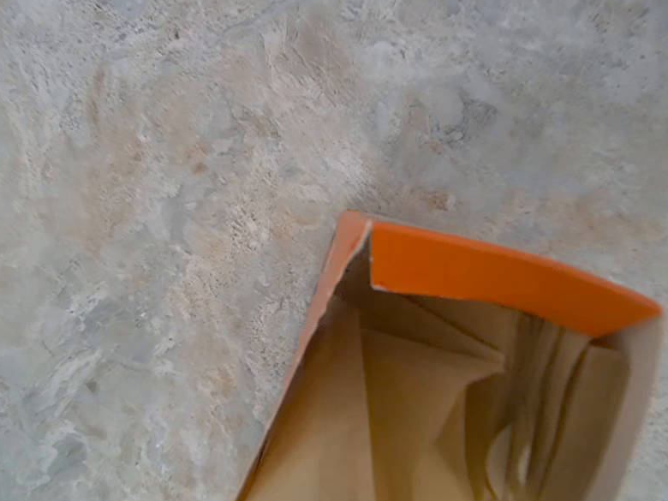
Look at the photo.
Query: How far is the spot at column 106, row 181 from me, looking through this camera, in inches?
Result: around 9.1 inches
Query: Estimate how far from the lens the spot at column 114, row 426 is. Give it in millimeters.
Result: around 229 millimeters
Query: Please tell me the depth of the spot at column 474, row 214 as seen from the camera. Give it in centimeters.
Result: around 21.6 centimeters
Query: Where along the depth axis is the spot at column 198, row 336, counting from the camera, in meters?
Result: around 0.226 meters
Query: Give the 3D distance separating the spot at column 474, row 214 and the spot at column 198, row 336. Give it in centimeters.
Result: around 11.5 centimeters
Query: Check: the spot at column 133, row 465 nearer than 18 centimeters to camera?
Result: no
